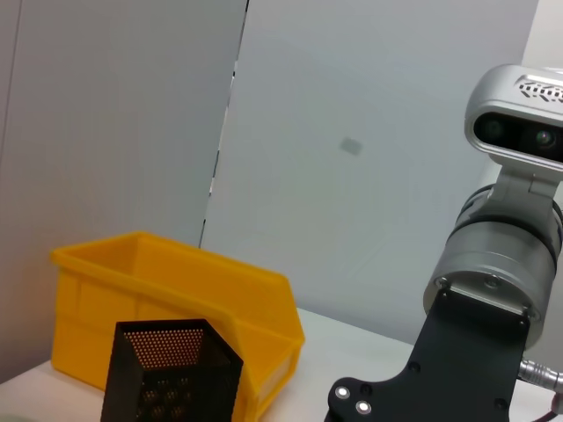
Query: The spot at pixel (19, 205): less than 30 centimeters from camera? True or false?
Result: False.
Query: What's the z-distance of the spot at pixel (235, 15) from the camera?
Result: About 76.8 centimeters.
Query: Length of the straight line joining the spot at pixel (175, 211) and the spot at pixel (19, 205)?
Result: About 28.1 centimeters.
